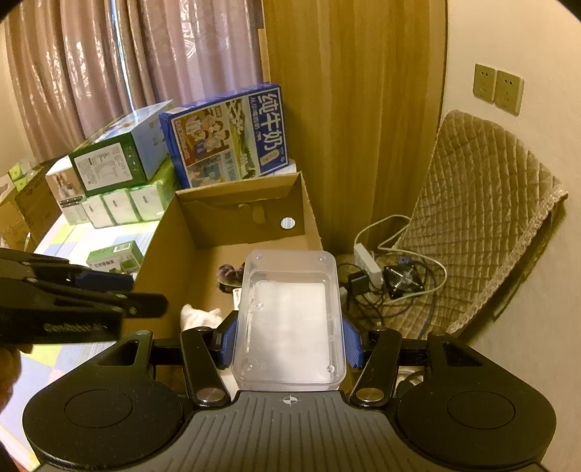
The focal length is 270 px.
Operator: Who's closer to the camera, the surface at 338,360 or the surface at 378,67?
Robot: The surface at 338,360.
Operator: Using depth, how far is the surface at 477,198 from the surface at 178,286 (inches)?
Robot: My estimate is 25.3 inches.
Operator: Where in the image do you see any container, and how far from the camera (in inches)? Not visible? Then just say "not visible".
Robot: 290,320, 5.0 inches
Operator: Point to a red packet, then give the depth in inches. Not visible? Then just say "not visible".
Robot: not visible
